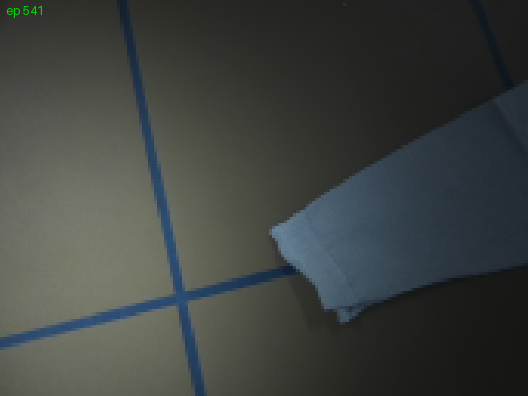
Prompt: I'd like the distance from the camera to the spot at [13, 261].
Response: 16.0 in from the camera.

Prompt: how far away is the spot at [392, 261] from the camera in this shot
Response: Approximately 15.8 in.

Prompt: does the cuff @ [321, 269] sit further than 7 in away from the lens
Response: yes

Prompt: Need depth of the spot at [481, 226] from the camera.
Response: It's 16.2 in away.

